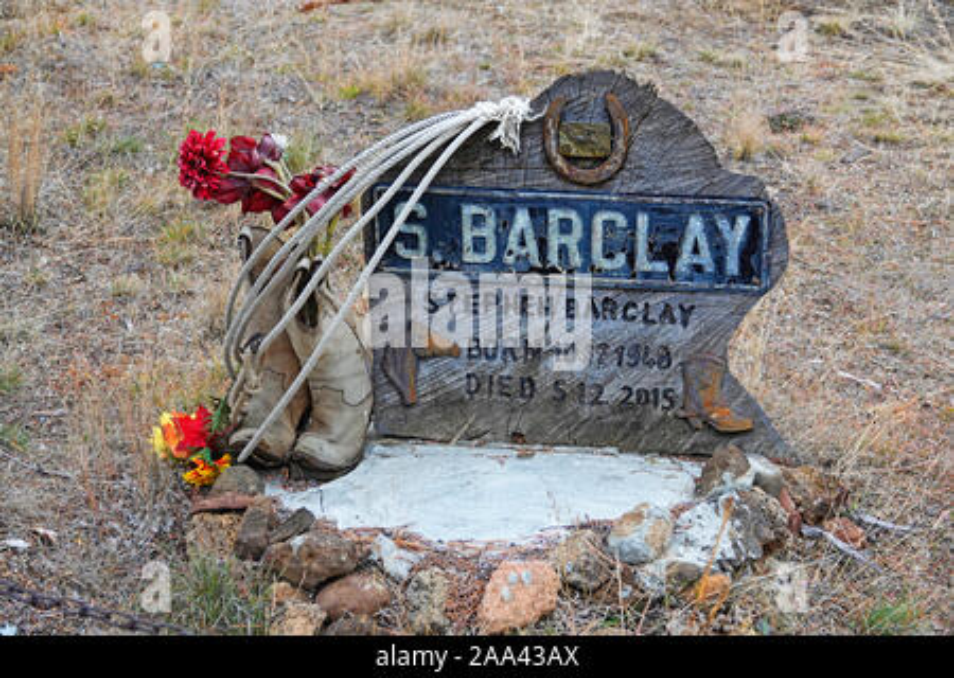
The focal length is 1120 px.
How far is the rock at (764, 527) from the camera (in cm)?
329.5
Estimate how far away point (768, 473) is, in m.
3.475
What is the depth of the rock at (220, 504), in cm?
336.7
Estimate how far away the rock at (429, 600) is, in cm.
306.1
